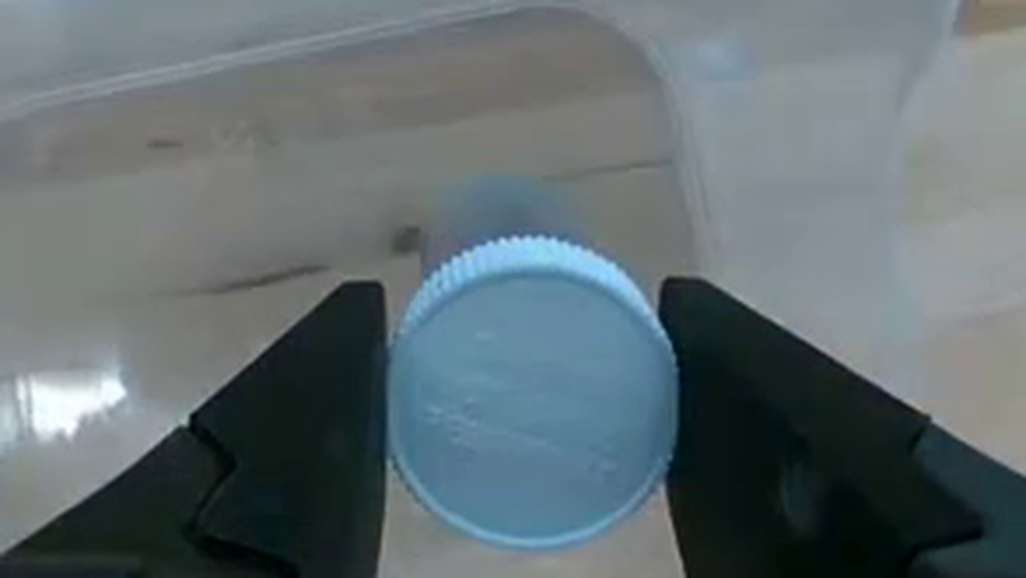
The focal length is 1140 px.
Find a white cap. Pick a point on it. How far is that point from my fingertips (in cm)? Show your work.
Where the fingertips would meet: at (532, 340), depth ≈ 11.0 cm
White cap: at (534, 362), depth ≈ 9.5 cm
Ahead = object depth − fingertip depth = 9.5 − 11.0 = -1.5 cm
Right of the fingertips ≈ -0.1 cm
Down from the fingertips ≈ -0.1 cm
Total distance = √(ahead² + right² + down²) = √((-1.5)² + (-0.1)² + (-0.1)²) = 1.5 cm
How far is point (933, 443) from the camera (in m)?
0.073
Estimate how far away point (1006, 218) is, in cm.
18.0
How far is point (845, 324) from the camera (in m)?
0.180
